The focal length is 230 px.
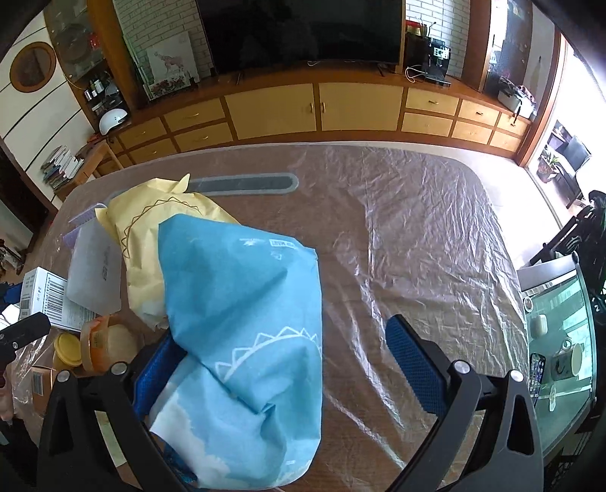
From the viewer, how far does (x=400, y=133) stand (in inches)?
53.94

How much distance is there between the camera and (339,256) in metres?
0.161

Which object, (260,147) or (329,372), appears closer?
(329,372)

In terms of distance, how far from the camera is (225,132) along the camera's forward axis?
1.406 meters

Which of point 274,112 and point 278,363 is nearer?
point 278,363

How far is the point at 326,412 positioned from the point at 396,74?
1.755m

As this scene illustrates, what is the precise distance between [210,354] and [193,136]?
5.712ft

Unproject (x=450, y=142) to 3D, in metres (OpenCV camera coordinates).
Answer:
(1.229, -0.884, 1.345)

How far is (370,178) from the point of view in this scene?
197 millimetres

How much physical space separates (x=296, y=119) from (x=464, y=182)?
142.0 cm

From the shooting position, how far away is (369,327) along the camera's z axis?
0.135 metres

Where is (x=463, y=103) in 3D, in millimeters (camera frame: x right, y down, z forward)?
(1200, -1071, 1030)

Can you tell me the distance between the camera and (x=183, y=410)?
6.1 centimetres

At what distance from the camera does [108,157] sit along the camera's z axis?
137.9 cm

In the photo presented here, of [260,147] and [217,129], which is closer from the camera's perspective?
[260,147]

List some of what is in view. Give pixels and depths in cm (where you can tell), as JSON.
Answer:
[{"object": "black television", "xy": [299, 30]}, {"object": "blue printed bag", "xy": [246, 322], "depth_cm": 8.3}, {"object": "carton", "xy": [41, 295]}]

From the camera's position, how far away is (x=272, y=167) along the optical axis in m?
0.218

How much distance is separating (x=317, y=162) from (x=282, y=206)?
0.065m
